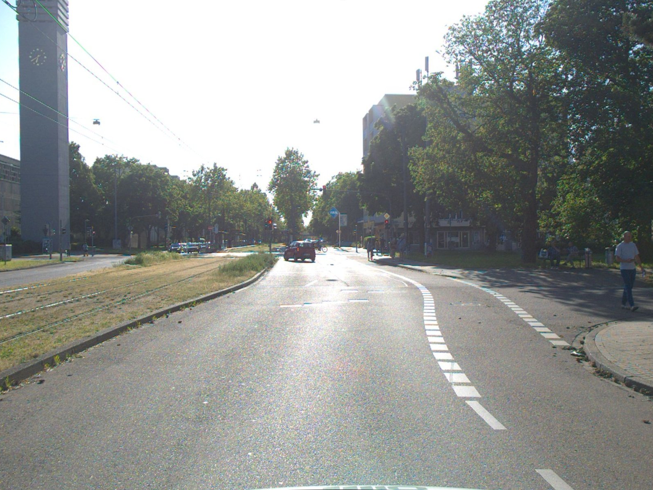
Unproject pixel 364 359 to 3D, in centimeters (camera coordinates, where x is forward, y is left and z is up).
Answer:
(870, -50, -144)

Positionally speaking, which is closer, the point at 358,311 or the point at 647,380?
the point at 647,380

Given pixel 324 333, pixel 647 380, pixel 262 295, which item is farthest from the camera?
pixel 262 295

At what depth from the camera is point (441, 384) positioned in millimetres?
7345

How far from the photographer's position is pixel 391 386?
7.18 meters

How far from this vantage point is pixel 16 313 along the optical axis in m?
13.4

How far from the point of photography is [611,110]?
32.6 metres

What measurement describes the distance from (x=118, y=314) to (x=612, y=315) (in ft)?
33.9

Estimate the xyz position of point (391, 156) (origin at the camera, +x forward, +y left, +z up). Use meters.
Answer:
(60.95, -6.00, 7.80)

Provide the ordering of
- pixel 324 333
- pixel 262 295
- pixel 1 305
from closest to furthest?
pixel 324 333 → pixel 1 305 → pixel 262 295

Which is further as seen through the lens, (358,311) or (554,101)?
(554,101)

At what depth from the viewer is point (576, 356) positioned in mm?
9171

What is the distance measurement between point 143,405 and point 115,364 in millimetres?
2238

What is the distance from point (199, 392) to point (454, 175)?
32456mm

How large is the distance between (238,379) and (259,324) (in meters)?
4.94

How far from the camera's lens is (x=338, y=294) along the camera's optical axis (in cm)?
1886

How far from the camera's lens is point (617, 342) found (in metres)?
9.70

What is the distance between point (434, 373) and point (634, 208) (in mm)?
24495

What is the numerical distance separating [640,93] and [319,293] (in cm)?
2279

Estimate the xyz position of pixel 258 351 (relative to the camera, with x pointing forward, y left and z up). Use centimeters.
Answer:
(939, 96, -144)

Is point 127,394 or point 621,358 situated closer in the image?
point 127,394

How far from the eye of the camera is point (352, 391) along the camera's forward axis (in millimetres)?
6956

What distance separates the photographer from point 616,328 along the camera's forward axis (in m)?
11.4
